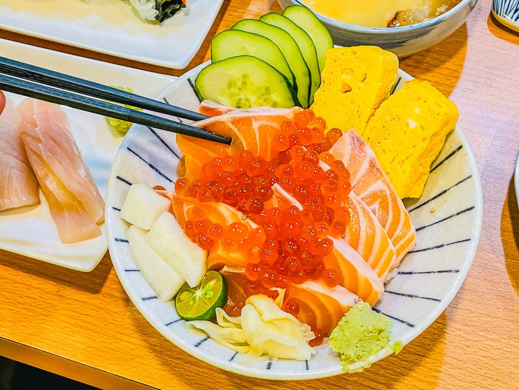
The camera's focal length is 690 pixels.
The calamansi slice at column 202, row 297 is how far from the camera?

33.7 cm

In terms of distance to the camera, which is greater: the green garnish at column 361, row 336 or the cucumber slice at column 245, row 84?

The cucumber slice

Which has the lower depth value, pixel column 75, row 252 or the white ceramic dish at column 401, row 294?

The white ceramic dish at column 401, row 294

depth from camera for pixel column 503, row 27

48.7 cm

